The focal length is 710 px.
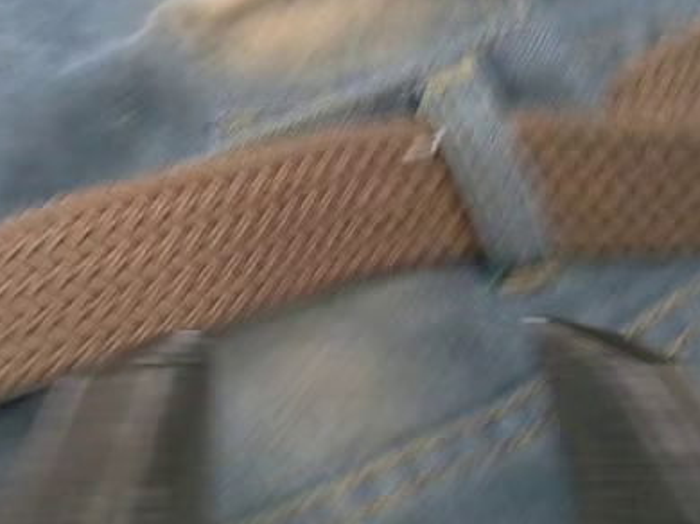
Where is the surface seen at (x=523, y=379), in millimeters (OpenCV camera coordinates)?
(26, 18, 106)

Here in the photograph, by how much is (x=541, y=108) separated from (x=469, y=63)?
1.5 centimetres

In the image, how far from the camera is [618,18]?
12.8 centimetres

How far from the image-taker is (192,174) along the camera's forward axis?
11.9 cm

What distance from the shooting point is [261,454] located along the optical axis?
108 millimetres

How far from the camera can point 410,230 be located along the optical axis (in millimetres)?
116

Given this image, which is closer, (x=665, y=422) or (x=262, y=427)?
(x=665, y=422)

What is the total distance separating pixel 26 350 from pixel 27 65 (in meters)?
0.078

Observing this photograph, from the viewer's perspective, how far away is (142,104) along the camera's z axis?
0.142 meters

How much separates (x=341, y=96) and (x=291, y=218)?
0.029m

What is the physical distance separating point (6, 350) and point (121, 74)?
63 millimetres

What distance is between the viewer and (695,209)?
4.23 inches

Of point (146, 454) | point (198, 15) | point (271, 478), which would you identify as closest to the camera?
point (146, 454)

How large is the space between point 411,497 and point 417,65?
78 millimetres

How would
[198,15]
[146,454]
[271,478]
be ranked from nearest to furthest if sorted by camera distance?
[146,454]
[271,478]
[198,15]

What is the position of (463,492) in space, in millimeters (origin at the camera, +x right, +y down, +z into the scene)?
(17, 35, 107)

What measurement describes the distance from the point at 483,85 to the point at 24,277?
8.4 centimetres

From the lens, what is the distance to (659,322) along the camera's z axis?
0.105m

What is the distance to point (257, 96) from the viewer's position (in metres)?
0.138

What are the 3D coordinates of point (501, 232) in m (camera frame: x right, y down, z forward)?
(0.024, -0.005, 0.112)

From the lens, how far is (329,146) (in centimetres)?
11.9

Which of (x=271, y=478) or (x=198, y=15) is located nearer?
(x=271, y=478)

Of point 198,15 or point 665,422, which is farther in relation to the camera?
point 198,15
